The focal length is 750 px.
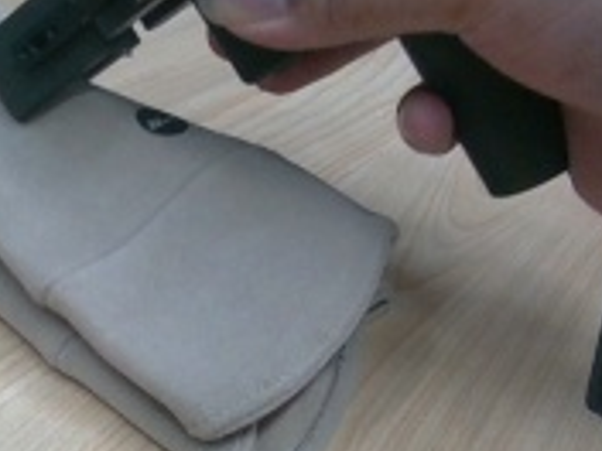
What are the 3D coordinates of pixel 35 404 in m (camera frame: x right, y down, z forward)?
(-0.063, 0.043, 0.167)

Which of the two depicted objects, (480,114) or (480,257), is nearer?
(480,114)

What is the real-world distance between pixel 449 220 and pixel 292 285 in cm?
10.6

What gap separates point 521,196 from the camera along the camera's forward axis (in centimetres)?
29.5

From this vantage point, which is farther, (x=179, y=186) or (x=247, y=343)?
(x=179, y=186)

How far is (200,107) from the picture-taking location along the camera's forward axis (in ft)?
1.061

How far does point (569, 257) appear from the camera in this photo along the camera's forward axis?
0.263 m

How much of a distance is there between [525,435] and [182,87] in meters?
0.218

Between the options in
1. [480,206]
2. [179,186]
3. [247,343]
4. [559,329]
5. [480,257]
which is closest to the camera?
[247,343]

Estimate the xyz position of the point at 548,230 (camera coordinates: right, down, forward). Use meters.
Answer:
(0.084, 0.002, 0.276)

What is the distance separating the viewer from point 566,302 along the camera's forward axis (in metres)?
0.240

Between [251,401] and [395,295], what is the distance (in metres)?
0.079

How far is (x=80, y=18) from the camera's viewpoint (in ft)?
0.585

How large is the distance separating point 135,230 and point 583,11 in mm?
109

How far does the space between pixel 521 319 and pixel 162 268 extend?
0.109 metres

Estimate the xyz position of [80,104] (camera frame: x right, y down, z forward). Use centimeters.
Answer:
(-6.2, -3.4, 20.2)

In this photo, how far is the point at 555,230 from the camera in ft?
0.907

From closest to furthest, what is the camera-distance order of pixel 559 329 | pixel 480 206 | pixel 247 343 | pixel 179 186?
pixel 247 343, pixel 179 186, pixel 559 329, pixel 480 206

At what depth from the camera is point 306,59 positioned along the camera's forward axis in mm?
190

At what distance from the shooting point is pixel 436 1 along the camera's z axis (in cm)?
14.9

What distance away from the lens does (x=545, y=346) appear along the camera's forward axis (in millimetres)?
220

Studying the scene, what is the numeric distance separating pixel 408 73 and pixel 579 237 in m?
0.148
